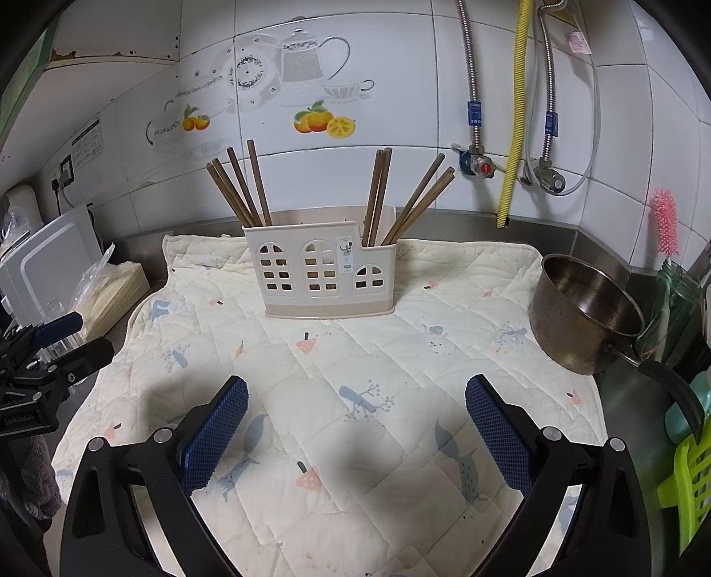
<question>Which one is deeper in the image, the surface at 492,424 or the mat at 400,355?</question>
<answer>The mat at 400,355 is further.</answer>
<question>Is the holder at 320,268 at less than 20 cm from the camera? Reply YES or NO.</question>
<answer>NO.</answer>
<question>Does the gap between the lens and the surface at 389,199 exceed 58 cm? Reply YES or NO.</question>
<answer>NO.</answer>
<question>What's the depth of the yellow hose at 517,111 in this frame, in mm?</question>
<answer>That's 287 mm.</answer>
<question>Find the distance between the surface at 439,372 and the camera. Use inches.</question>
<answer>Looks like 12 in.</answer>
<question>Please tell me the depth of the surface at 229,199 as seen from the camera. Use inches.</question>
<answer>I'd say 11 in.</answer>
